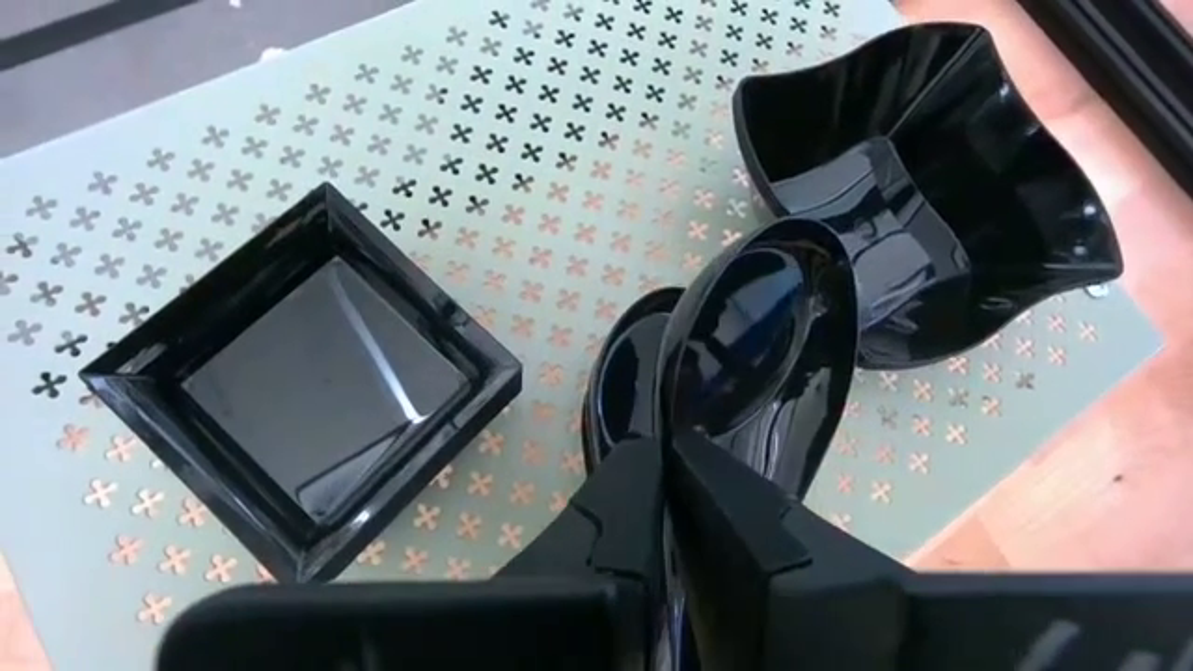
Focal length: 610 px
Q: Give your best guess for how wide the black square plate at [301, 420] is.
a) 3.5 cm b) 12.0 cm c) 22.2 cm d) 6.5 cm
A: d)
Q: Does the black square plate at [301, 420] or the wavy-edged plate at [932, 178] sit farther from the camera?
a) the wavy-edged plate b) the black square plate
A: a)
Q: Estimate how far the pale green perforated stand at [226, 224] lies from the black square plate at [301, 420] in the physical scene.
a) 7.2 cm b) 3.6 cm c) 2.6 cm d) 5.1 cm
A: a)
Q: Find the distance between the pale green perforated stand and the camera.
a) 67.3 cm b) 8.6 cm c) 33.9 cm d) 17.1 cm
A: d)
